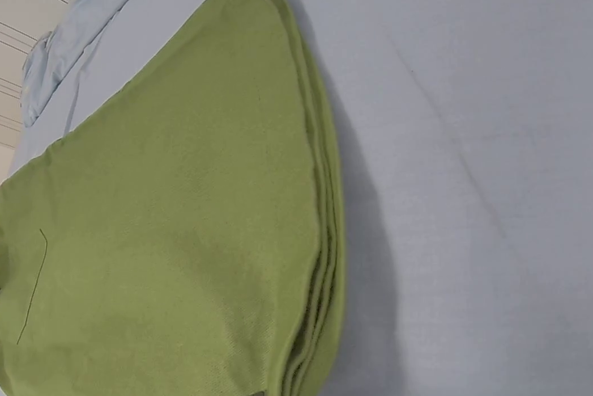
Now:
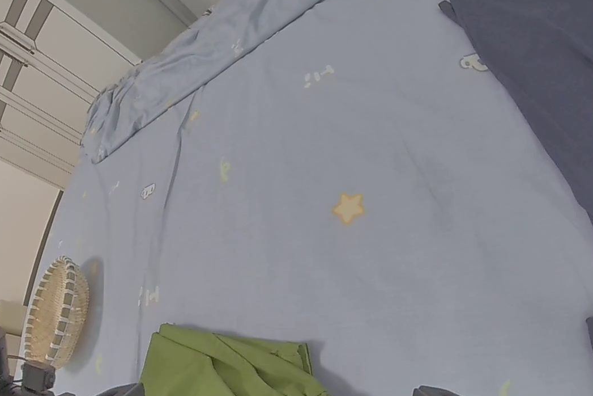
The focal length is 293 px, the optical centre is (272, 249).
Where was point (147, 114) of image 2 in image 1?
[65, 60]
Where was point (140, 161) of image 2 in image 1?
[52, 120]
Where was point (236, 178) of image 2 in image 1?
hidden
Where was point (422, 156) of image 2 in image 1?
[443, 62]
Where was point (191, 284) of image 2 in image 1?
hidden
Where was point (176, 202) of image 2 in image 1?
hidden
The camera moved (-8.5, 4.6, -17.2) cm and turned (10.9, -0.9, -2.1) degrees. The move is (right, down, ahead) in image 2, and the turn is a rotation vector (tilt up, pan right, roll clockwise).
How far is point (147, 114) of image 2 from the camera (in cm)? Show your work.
Same point in image 1: (65, 60)
Lens distortion: too large to triangulate
Estimated depth ≈ 75.4 cm
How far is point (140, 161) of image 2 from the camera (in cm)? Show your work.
Same point in image 1: (52, 120)
Lens distortion: too large to triangulate
Estimated depth ≈ 68.5 cm
